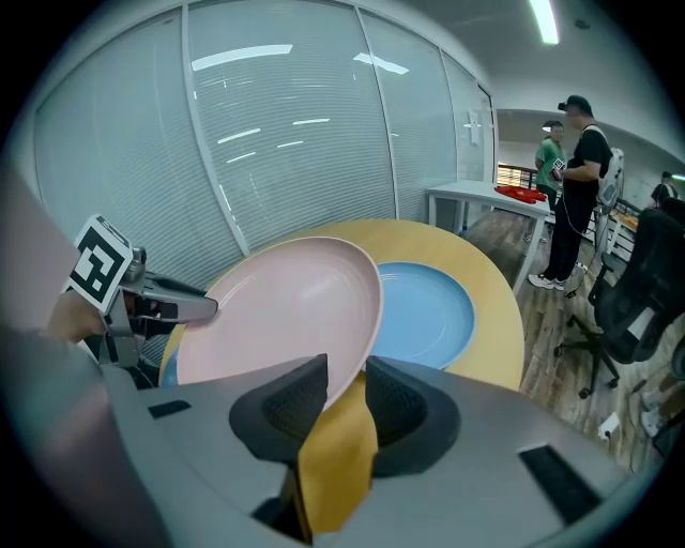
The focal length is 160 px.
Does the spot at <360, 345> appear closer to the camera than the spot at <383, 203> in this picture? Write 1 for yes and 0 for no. 1
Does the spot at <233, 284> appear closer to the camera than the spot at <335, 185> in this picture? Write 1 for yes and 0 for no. 1
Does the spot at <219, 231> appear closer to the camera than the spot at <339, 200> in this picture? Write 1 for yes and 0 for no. 1
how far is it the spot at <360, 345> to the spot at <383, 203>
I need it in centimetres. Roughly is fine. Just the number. 124
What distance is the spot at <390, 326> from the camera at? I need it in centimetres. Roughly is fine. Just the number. 28
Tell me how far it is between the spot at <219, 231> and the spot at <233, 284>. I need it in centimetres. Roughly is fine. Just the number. 73
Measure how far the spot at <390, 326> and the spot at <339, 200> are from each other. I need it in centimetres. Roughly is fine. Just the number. 91
